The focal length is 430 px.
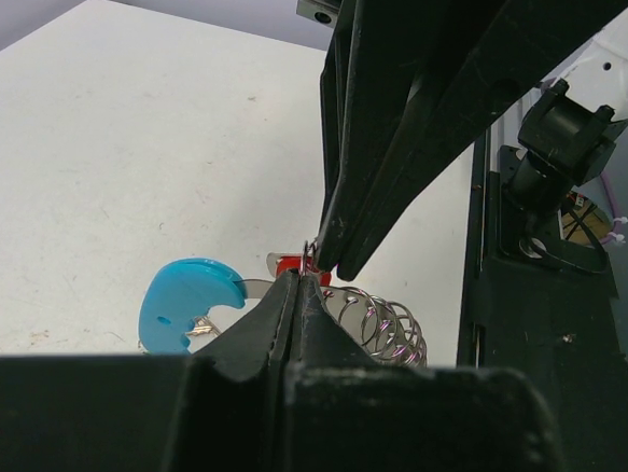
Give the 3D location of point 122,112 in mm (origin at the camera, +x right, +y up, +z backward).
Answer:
(-253, 163, -555)

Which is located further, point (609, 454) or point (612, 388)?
point (612, 388)

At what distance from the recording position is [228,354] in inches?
3.09

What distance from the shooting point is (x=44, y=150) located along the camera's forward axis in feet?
1.63

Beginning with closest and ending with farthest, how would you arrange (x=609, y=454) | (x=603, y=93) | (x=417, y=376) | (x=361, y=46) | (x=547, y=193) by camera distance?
1. (x=417, y=376)
2. (x=361, y=46)
3. (x=609, y=454)
4. (x=603, y=93)
5. (x=547, y=193)

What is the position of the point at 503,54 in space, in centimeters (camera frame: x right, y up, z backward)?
(4.3, 4.1, -9.5)

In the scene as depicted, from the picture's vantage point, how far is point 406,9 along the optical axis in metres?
0.09

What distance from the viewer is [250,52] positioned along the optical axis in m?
0.68

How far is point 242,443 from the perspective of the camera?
0.175 ft

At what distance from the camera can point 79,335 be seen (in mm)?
358

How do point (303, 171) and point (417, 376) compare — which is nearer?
point (417, 376)

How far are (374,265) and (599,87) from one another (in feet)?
0.86

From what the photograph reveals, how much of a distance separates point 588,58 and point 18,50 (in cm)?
74.0

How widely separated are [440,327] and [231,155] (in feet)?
1.03

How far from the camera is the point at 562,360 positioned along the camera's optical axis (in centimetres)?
38.7

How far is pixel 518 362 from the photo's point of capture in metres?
0.38

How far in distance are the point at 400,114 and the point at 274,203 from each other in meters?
0.37

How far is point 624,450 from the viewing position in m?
0.34

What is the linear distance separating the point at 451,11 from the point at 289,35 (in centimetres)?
72.5

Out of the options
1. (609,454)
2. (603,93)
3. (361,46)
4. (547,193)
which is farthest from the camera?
(547,193)

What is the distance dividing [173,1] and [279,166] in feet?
1.59

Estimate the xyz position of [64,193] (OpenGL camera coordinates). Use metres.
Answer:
(-0.272, 0.046, -0.457)
